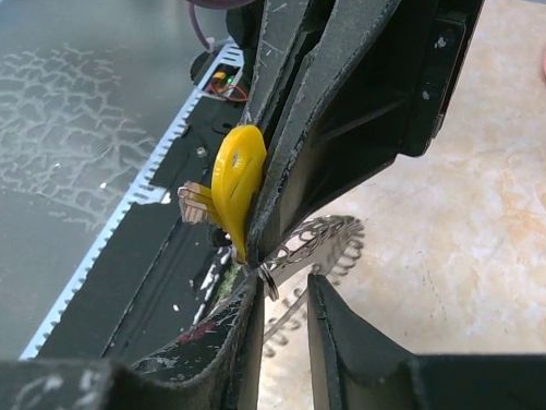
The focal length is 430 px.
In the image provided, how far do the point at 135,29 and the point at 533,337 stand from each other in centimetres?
57.8

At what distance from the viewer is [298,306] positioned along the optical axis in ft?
1.207

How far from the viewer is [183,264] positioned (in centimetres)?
40.1

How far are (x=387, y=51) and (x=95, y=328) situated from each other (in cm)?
34.0

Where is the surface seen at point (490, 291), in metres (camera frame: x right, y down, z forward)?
(0.195, 0.077, 0.366)

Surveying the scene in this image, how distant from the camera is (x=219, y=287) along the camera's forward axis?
394mm

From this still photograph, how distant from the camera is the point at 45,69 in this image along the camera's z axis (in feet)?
1.804

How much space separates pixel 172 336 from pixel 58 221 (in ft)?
0.558

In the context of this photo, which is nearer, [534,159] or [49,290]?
[49,290]

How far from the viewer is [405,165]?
1.462ft

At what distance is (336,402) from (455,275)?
347 millimetres

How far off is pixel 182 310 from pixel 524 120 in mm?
418

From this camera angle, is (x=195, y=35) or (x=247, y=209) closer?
(x=247, y=209)

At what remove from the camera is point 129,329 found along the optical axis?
37.1 cm

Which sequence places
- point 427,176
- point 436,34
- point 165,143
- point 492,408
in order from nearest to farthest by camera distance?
1. point 492,408
2. point 436,34
3. point 427,176
4. point 165,143

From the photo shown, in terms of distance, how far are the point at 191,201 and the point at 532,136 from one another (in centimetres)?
47.9

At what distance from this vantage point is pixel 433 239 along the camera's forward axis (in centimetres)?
39.8

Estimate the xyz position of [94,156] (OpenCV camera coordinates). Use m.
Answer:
(-0.191, -0.052, 0.472)

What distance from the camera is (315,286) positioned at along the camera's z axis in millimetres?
127

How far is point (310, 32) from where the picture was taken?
0.381ft

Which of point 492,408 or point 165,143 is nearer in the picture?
point 492,408

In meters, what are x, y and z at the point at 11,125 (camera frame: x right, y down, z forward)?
(-0.296, -0.089, 0.503)

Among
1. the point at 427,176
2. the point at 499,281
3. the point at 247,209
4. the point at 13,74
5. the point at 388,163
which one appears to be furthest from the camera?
the point at 13,74
